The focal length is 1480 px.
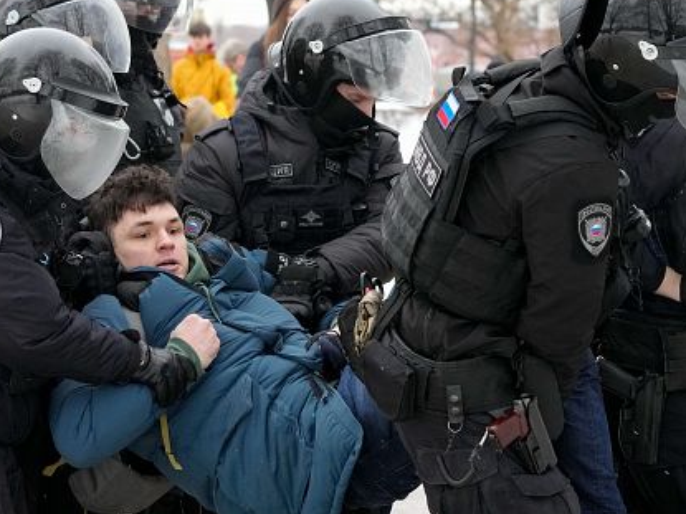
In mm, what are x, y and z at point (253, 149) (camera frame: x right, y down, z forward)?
(-274, -329, 4543)

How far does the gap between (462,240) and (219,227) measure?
148 cm

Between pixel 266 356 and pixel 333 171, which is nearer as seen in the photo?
pixel 266 356

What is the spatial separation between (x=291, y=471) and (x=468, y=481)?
1.65 ft

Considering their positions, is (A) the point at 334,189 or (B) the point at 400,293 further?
(A) the point at 334,189

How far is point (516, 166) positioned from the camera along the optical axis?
310 cm

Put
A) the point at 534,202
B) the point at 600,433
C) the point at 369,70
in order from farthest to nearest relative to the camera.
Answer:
the point at 369,70 → the point at 600,433 → the point at 534,202

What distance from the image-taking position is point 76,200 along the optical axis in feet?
12.3

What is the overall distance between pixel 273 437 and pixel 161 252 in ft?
2.15

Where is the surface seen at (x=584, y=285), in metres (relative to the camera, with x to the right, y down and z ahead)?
(0.51, 0.06, 3.14)

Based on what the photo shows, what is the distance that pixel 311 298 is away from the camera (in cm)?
435

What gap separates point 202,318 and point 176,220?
364 mm

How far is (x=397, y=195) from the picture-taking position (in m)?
3.41

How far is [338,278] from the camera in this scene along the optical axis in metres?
4.41

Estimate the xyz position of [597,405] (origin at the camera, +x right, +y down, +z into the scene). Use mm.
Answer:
(637, 373, 3727)

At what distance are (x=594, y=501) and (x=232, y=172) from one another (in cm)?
151

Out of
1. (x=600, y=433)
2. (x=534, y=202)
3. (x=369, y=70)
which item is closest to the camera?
(x=534, y=202)

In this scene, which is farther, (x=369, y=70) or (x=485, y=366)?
(x=369, y=70)

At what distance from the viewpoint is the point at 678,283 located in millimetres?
3935

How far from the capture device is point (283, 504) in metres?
3.57

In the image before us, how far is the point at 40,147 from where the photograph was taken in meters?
3.55

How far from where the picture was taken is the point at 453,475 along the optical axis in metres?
3.28

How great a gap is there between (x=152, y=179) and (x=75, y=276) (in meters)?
0.37
